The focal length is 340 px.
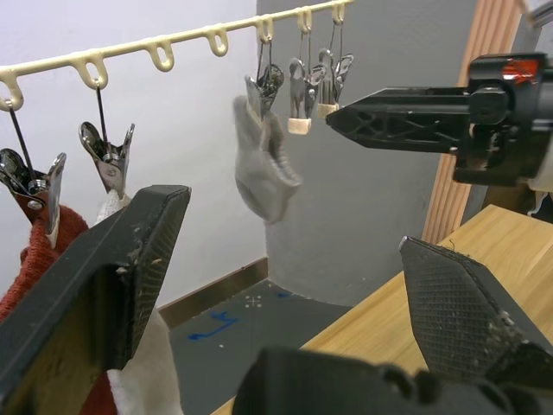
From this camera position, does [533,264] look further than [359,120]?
Yes

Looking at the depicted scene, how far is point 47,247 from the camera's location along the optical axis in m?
0.14

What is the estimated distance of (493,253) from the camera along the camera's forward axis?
1.269 ft

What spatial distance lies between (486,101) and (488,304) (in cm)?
11.9

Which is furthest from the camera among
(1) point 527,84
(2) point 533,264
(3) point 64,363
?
(2) point 533,264

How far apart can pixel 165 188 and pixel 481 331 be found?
82 millimetres

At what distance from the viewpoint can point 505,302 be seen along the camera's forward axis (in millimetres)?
70

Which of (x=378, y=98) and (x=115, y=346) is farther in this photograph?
(x=378, y=98)

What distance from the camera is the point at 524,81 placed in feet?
0.48

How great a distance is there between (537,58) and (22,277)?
229mm

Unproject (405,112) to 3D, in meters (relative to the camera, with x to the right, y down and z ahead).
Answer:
(0.065, -0.047, 0.169)

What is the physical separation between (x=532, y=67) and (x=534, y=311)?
245 millimetres

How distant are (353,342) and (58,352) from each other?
0.31m

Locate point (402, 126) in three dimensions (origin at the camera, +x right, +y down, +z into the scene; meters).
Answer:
(0.064, -0.041, 0.172)

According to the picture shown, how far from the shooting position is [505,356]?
64mm

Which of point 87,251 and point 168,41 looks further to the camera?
point 168,41

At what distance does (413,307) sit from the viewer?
0.317ft

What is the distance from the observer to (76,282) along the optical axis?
6.0 centimetres

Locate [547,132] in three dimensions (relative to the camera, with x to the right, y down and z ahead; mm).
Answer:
(119, -33, 148)

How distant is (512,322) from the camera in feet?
0.21

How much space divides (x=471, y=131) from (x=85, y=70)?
7.22 inches

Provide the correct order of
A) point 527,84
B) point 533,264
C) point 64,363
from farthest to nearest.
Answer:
point 533,264 > point 527,84 > point 64,363

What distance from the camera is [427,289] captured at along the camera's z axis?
91mm
